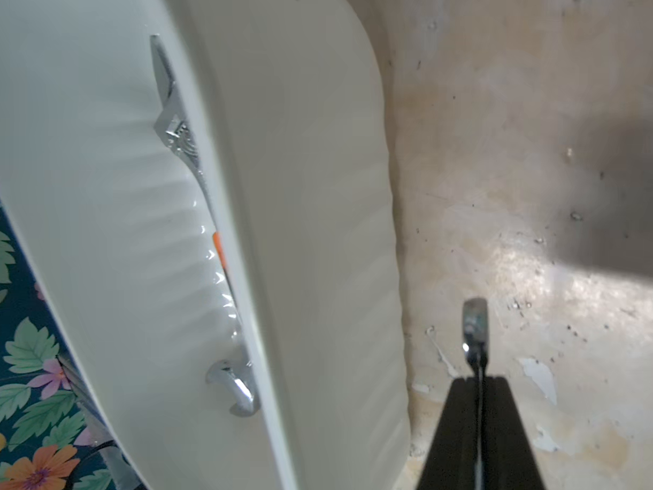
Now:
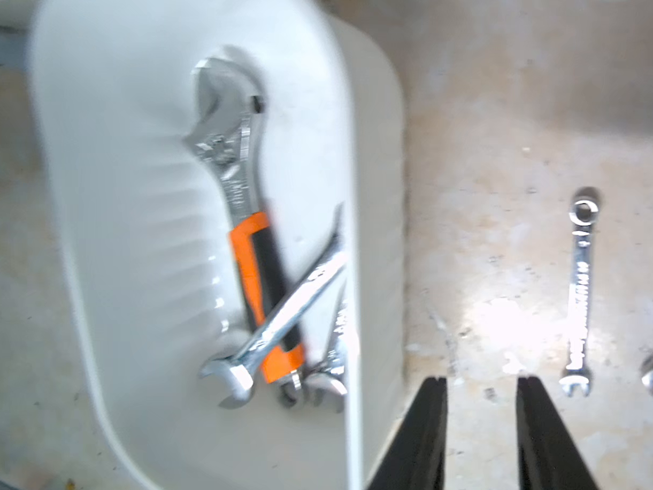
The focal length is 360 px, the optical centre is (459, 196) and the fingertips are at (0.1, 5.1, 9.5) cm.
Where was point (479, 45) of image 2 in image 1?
out of view
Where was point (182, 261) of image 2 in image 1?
[177, 261]
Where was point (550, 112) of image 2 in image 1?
[611, 89]
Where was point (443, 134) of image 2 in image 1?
[441, 121]
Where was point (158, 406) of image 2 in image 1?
[165, 413]
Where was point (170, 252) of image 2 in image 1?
[161, 253]
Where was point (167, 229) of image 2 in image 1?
[153, 228]
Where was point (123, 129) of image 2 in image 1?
[75, 114]
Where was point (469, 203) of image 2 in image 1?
[483, 224]
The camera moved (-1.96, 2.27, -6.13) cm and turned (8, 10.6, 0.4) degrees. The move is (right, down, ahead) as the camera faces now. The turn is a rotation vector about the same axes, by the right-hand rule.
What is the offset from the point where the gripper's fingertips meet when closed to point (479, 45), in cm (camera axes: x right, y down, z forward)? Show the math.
Same point in image 1: out of view, so can't triangulate
Depth by eye: about 16.5 cm
Right of the camera: about 0.9 cm
Down from the camera: about -6.5 cm
From the fingertips = (right, down, depth) - fingertips = (0.9, -6.5, 16.5) - (0.1, 5.1, 9.5) = (0.8, -11.6, 7.0) cm
Between the fingers? no
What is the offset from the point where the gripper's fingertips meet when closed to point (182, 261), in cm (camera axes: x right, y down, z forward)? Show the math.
Same point in image 1: (177, 261)
Lens distortion: small
Without the rotation = (177, 261) rotated by (-8, -10.6, -0.4) degrees = (34, 336)
Parallax in x = 34 - 182 = -148 px
Pixels from centre = 34 - 459 = -425 px
Depth = (focal length * move right - pixels from centre * move ahead) / parallax = (360 * (-1.96) - (-425) * (-6.13)) / (-148) = (-705.6 - 2605.25) / (-148) = -3310.85 / (-148) = 22.4 cm
Right of the camera: about -17.3 cm
Down from the camera: about 3.8 cm
From the fingertips = (right, down, depth) - fingertips = (-17.3, 3.8, 22.4) - (0.1, 5.1, 9.5) = (-17.4, -1.3, 12.9) cm
Between the fingers? no
